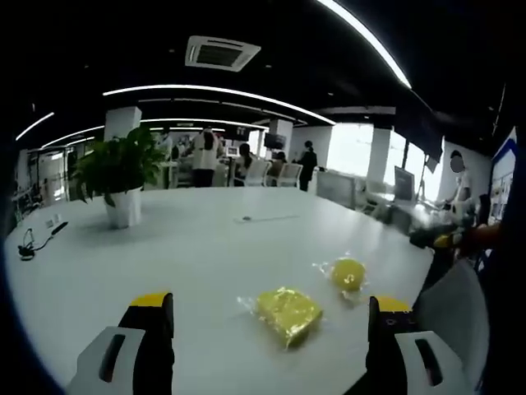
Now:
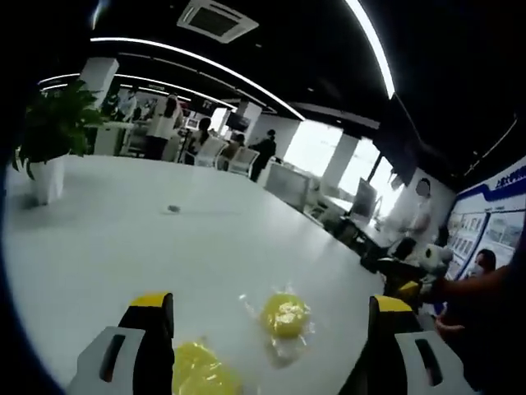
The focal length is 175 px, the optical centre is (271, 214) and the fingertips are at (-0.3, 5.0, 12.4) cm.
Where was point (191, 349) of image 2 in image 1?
[286, 292]
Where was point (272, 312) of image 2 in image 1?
[339, 272]
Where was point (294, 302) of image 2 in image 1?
[355, 262]
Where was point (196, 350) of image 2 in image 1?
[289, 292]
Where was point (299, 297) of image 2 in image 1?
[358, 261]
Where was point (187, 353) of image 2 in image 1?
[283, 294]
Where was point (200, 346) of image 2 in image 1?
[291, 291]
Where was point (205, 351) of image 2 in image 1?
[296, 292]
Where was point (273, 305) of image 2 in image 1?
[340, 267]
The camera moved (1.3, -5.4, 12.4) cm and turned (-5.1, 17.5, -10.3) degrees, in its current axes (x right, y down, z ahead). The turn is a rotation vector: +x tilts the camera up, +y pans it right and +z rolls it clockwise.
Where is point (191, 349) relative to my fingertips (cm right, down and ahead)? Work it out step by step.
In image 1: (286, 292)
Lens distortion: too large to triangulate
Depth by eye ≈ 14.2 cm
Right of the camera ≈ -9.5 cm
Down from the camera ≈ 15.9 cm
From the fingertips = (right, down, depth) − fingertips = (-9.5, 15.9, 14.2) − (-0.3, 5.0, 12.4) = (-9.2, 10.9, 1.8) cm
Would the fingertips close on that exact spot? no
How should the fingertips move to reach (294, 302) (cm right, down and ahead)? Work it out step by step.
In image 1: (355, 262)
Lens distortion: large, but it mostly cancels out here
With the camera's turn undone = (355, 262) rotated by (5.1, -17.5, 10.3) degrees = (288, 251)
Parallax in y = 251 − 302 = -51 px
Pixels from centre = 251 − 214 = 37 px
Depth = (focal length × move down − pixels from centre × move ahead) / parallax = (175 × (-5.4) − 37 × 12.4) / (-51) = (-945 − 458.8) / (-51) = -1403.8 / (-51) = 27.5 cm
Right of the camera ≈ 4.0 cm
Down from the camera ≈ 15.4 cm
From the fingertips = (right, down, depth) − fingertips = (4.0, 15.4, 27.5) − (-0.3, 5.0, 12.4) = (4.3, 10.4, 15.1) cm
Would the fingertips close on that exact spot? no
